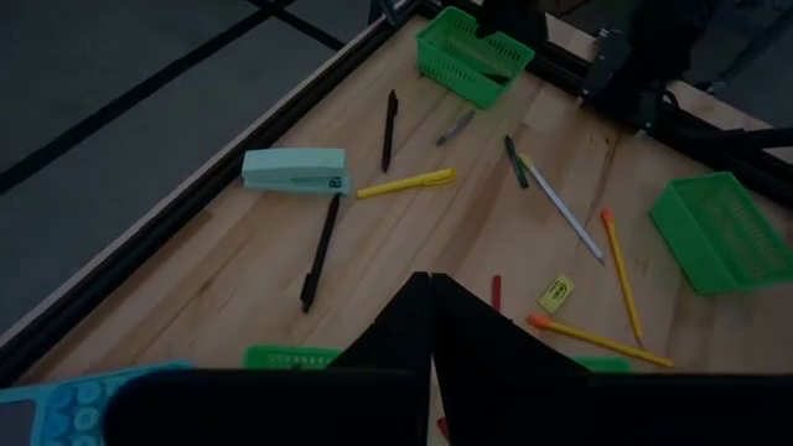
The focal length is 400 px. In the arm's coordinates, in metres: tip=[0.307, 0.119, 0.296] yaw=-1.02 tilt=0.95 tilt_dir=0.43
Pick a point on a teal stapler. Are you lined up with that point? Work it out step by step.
Teal stapler: pixel (304, 171)
Where the gripper would land, going straight down: (356, 434)
Offset right in the image ~ -0.076 m
Offset up in the image ~ 0.250 m
Image right, in the arm's axes = (cos(yaw), sin(yaw)) = (cos(-1.02), sin(-1.02)) = (0.523, -0.852)
Image up, in the arm's axes = (-sin(yaw), cos(yaw)) = (0.852, 0.523)
Move = offset right * image right + offset up * image up = -0.076 * (0.523, -0.852) + 0.250 * (0.852, 0.523) = (0.173, 0.196) m
Goal = tip + move = (0.307, 0.119) + (0.173, 0.196) = (0.480, 0.315) m
Length of the move = sqrt(0.173**2 + 0.196**2) = 0.261 m
Lined up (within 0.02 m)? 0.261 >= 0.02, so no
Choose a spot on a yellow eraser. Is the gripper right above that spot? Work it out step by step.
Yellow eraser: pixel (560, 290)
Where the gripper would land, going straight down: (356, 434)
Offset right in the image ~ 0.226 m
Offset up in the image ~ 0.152 m
Image right, in the arm's axes = (cos(yaw), sin(yaw)) = (cos(-1.02), sin(-1.02)) = (0.523, -0.852)
Image up, in the arm's axes = (-sin(yaw), cos(yaw)) = (0.852, 0.523)
Move = offset right * image right + offset up * image up = 0.226 * (0.523, -0.852) + 0.152 * (0.852, 0.523) = (0.248, -0.113) m
Goal = tip + move = (0.307, 0.119) + (0.248, -0.113) = (0.555, 0.006) m
Length of the move = sqrt(0.248**2 + (-0.113)**2) = 0.273 m
Lined up (within 0.02 m)? 0.273 >= 0.02, so no
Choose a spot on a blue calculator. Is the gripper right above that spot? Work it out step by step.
Blue calculator: pixel (51, 413)
Where the gripper would land, going straight down: (356, 434)
Offset right in the image ~ -0.239 m
Offset up in the image ~ 0.007 m
Image right, in the arm's axes = (cos(yaw), sin(yaw)) = (cos(-1.02), sin(-1.02)) = (0.523, -0.852)
Image up, in the arm's axes = (-sin(yaw), cos(yaw)) = (0.852, 0.523)
Move = offset right * image right + offset up * image up = -0.239 * (0.523, -0.852) + 0.007 * (0.852, 0.523) = (-0.119, 0.207) m
Goal = tip + move = (0.307, 0.119) + (-0.119, 0.207) = (0.188, 0.326) m
Length of the move = sqrt((-0.119)**2 + 0.207**2) = 0.239 m
Lined up (within 0.02 m)? 0.239 >= 0.02, so no
